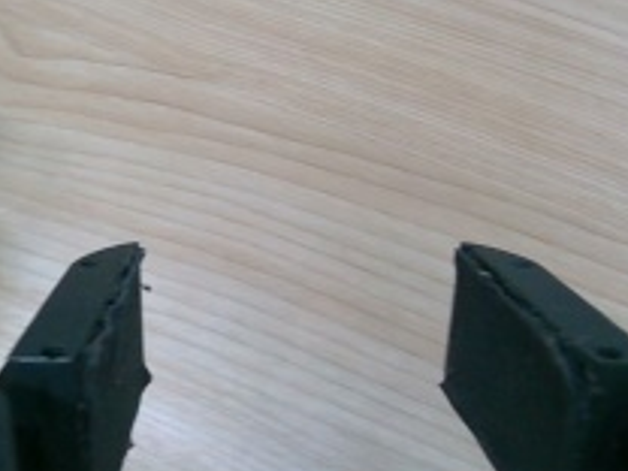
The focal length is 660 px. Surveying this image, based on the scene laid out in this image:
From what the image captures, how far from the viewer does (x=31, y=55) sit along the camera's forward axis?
20.9cm

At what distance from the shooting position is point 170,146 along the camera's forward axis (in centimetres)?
19.0

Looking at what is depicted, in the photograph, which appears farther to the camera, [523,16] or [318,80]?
[523,16]

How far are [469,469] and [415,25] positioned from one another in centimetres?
14.6

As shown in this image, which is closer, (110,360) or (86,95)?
(110,360)

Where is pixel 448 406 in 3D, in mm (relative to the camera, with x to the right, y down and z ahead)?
(30, 38, 151)

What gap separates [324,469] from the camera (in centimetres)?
14.1

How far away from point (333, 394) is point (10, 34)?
0.163 m

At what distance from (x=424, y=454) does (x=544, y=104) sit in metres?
0.117

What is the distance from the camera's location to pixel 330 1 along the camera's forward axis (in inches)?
9.13

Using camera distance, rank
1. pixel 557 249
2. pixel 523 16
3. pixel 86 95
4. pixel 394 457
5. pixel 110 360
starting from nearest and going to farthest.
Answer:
1. pixel 110 360
2. pixel 394 457
3. pixel 557 249
4. pixel 86 95
5. pixel 523 16

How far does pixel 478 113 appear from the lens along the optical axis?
0.205 metres

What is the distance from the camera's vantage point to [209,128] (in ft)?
0.640

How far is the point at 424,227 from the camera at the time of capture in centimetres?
18.0

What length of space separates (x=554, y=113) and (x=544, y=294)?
0.439 ft

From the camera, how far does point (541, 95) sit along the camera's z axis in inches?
8.30

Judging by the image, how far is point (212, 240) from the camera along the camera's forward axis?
173 mm

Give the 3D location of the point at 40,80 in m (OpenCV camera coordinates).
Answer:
(-0.088, -0.050, 0.203)

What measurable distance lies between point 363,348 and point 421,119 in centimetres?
7.8

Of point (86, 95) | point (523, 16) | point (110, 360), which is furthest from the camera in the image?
point (523, 16)

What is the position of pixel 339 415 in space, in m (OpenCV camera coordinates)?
(0.005, 0.040, 0.148)

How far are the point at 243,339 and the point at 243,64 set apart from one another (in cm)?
9.7

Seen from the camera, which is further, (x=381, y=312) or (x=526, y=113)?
(x=526, y=113)
